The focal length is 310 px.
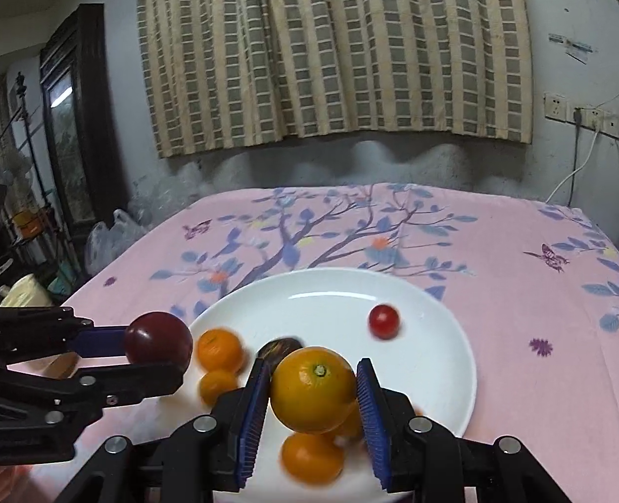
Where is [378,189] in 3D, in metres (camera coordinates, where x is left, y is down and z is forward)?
(-0.136, -0.124, 0.589)

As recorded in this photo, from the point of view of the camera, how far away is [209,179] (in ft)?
4.209

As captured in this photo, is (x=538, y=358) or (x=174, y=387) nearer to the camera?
(x=174, y=387)

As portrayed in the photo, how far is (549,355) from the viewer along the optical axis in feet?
0.682

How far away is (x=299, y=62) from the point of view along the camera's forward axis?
78.8 cm

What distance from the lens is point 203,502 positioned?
0.046 meters

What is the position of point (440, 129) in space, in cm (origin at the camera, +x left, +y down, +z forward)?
(-40.9, -40.0, 85.6)

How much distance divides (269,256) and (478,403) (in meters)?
0.331

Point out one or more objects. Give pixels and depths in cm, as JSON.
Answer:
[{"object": "cherry tomato", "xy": [384, 322], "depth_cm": 26.0}, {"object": "cloth", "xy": [559, 349], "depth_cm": 20.9}]

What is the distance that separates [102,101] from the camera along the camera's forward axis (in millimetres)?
1165

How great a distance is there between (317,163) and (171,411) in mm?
1011

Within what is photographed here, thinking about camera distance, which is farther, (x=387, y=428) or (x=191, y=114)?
(x=191, y=114)

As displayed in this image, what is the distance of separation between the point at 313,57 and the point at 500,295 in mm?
828

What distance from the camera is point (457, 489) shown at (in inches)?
1.81

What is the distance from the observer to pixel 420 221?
0.470 m

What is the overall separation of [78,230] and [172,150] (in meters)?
0.908

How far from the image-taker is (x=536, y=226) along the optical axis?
1.391ft

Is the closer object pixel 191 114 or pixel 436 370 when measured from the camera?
pixel 436 370
